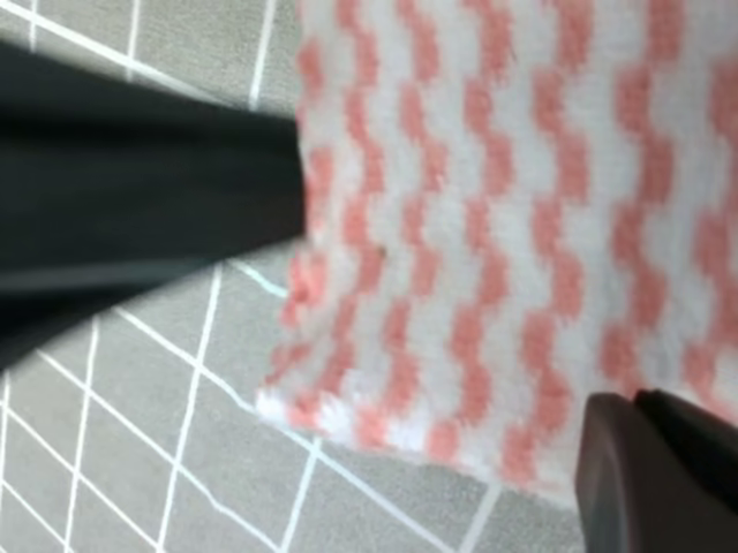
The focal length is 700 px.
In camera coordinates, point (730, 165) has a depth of 119 mm.
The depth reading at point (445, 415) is 152 mm.
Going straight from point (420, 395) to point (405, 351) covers 10 mm.
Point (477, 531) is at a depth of 166 mm.
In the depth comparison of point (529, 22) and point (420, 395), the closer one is point (529, 22).
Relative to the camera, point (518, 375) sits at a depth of 145 mm.
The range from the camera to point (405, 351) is 158 mm.
